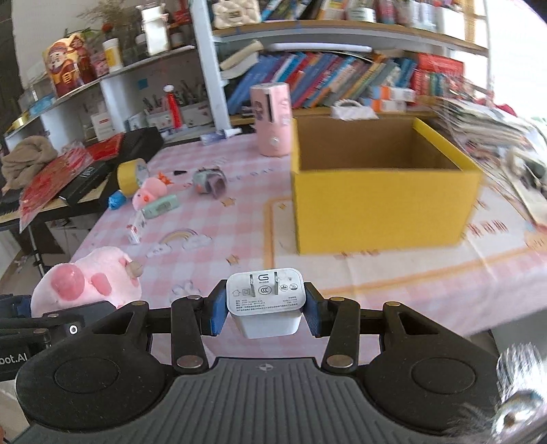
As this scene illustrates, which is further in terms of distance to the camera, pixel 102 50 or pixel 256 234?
pixel 102 50

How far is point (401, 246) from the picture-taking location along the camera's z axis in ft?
0.98

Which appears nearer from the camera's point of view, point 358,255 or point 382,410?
point 382,410

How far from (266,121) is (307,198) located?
0.32 meters

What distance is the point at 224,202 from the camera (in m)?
0.45

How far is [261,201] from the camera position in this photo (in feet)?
1.42

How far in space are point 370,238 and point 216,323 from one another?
24.7cm

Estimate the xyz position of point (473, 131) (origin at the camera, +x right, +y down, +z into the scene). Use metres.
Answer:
(0.560, -0.255, 0.475)

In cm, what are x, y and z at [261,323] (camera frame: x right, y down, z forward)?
(-0.1, 4.9, 12.4)

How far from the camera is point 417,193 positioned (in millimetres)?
245

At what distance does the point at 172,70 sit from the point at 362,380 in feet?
3.68

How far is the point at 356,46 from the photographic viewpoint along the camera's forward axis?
60.1 cm

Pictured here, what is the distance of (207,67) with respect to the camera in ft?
1.98

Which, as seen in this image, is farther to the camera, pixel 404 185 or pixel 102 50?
pixel 102 50

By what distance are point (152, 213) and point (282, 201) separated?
0.23m

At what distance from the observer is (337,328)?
2.87 inches

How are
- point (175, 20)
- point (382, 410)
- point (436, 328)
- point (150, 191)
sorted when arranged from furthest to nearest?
1. point (175, 20)
2. point (150, 191)
3. point (436, 328)
4. point (382, 410)

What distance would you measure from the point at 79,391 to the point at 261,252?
12.02 inches

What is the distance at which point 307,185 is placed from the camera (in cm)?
25.7

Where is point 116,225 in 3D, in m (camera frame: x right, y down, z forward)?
(-0.288, -0.003, 0.442)

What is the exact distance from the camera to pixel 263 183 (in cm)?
47.8

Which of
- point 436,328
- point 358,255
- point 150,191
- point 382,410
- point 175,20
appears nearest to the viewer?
point 382,410

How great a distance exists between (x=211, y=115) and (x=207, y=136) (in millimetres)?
230
